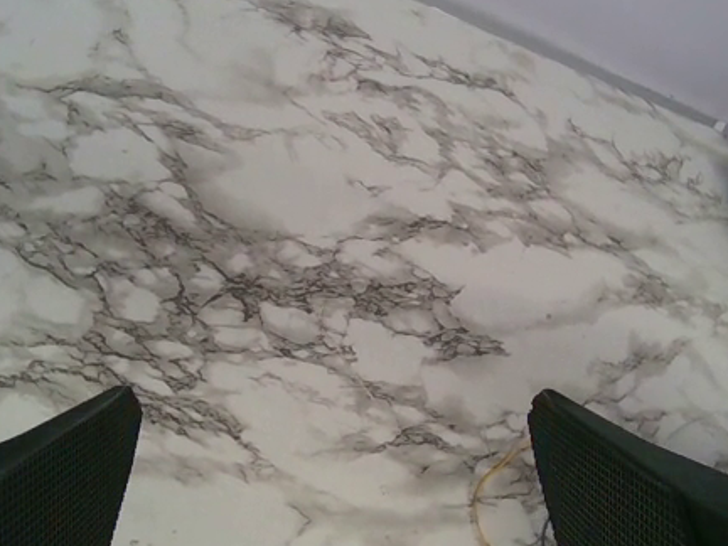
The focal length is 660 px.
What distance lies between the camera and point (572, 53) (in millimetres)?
687

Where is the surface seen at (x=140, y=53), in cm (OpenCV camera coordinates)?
(-14.8, -14.6, 44.1)

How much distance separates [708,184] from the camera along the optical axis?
68.1 cm

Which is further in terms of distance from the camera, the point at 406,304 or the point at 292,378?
the point at 406,304

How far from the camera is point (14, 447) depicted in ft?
0.33

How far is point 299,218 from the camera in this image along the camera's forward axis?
0.44 meters

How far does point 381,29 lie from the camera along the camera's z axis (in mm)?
559

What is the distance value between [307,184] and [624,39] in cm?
42.2

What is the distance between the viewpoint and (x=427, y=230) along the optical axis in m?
0.49

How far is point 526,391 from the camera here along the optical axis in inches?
18.25

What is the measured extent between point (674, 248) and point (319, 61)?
36.1cm

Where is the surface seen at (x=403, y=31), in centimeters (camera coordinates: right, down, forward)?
(3.3, -20.3, 57.0)

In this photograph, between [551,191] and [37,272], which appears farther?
[551,191]

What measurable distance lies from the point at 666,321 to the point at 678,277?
0.05 meters

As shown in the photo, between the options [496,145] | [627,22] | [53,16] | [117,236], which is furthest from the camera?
[627,22]

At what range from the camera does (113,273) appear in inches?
14.48

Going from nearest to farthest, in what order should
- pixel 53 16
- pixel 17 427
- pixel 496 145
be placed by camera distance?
pixel 17 427 → pixel 53 16 → pixel 496 145

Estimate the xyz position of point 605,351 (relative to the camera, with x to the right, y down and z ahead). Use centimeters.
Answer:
(18.8, 6.1, 51.6)

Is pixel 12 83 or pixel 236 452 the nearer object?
pixel 236 452

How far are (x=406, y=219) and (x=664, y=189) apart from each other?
30.6cm

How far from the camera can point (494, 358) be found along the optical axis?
1.521 ft

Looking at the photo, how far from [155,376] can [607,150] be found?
0.47 meters

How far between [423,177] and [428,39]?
0.483 feet
